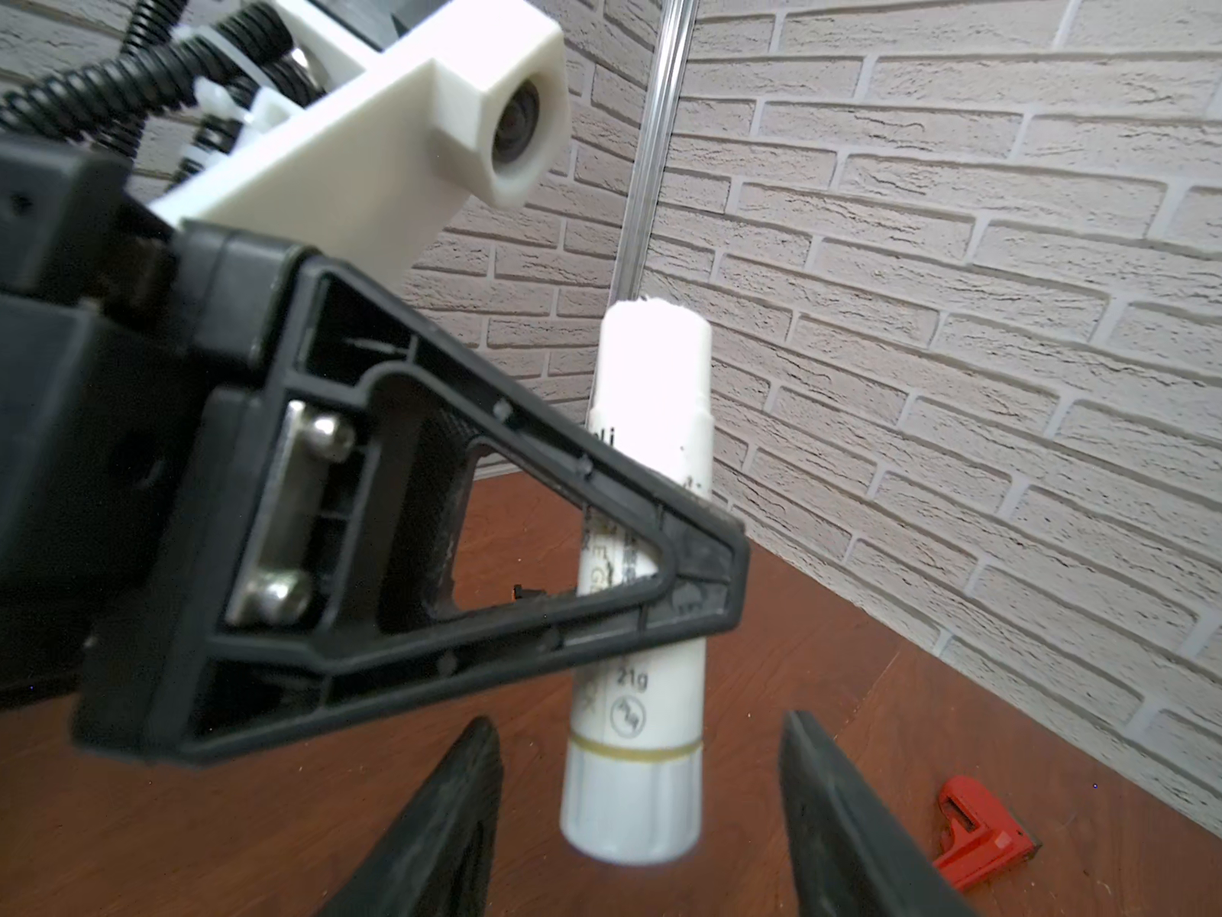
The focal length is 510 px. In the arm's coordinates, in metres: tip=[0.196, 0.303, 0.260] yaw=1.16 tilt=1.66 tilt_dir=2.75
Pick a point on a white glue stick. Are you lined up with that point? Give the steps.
White glue stick: pixel (632, 781)
Spot straight below the gripper: (633, 741)
Offset right in the image ≈ -0.001 m
Offset up in the image ≈ -0.010 m
Image right, in the arm's axes = (cos(yaw), sin(yaw)) = (cos(1.16), sin(1.16)) = (0.399, 0.917)
Image up, in the arm's axes = (-sin(yaw), cos(yaw)) = (-0.917, 0.399)
Move = offset right × image right + offset up × image up = -0.001 × (0.399, 0.917) + (-0.010) × (-0.917, 0.399) = (0.009, -0.005) m
New position = tip + move = (0.196, 0.303) + (0.009, -0.005) = (0.205, 0.298) m
Length of the move = √(0.009² + (-0.005)²) = 0.010 m
Lined up (within 0.02 m)? 0.010 < 0.02, so yes
